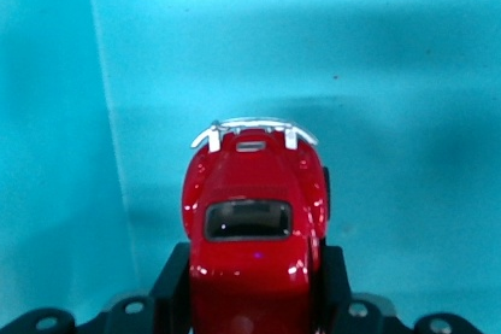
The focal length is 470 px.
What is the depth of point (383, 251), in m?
0.230
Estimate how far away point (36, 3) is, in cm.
17.4
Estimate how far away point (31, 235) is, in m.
0.170
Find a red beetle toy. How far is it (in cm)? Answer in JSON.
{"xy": [253, 258], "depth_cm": 12.5}
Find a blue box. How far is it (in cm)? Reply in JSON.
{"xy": [0, 115], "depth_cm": 15.6}
